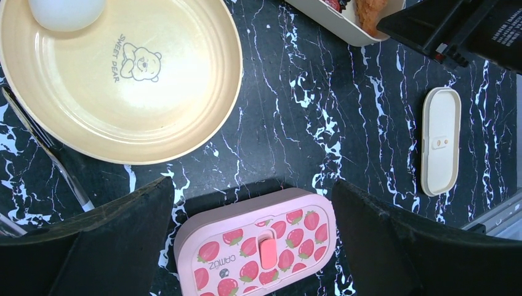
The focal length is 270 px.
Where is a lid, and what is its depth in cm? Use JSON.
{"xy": [441, 112], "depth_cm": 45.2}
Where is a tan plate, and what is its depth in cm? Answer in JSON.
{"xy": [125, 84], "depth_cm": 25.5}
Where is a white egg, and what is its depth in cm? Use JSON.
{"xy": [64, 15], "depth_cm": 22.0}
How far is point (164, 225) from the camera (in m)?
0.133
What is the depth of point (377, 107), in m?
0.401
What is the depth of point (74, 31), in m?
0.234
